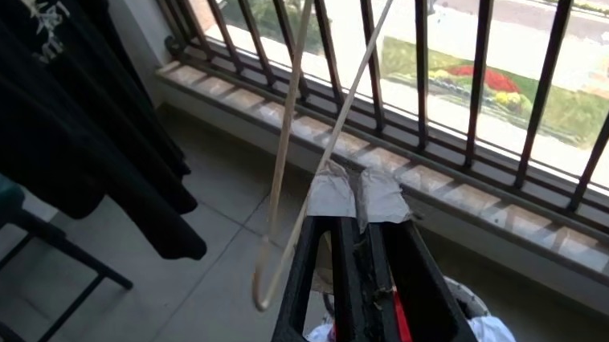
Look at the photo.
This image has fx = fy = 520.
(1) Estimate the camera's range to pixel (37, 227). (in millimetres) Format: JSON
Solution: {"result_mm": 1321}
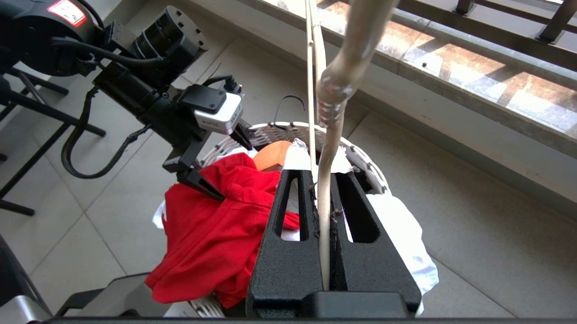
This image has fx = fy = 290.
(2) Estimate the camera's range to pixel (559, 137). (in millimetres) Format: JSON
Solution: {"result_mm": 417}
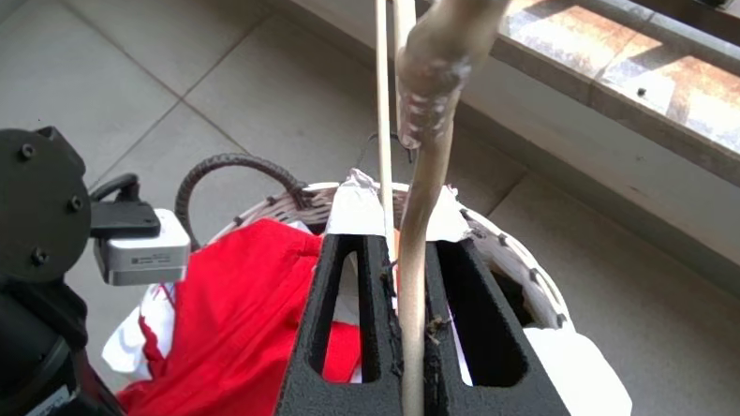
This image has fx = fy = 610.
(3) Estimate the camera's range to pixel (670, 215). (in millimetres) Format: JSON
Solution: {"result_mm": 699}
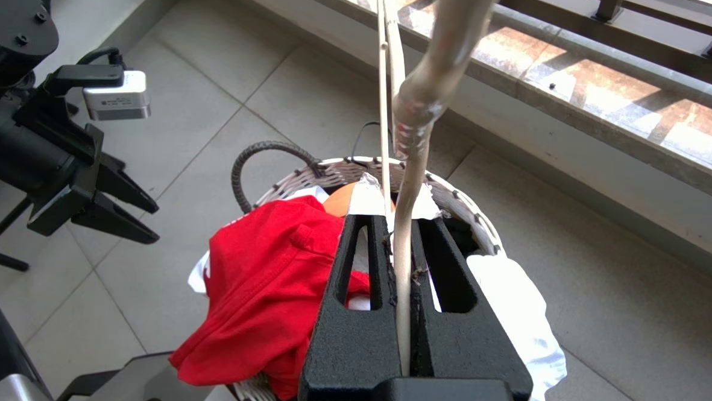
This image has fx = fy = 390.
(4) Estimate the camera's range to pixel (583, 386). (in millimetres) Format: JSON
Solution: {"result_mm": 618}
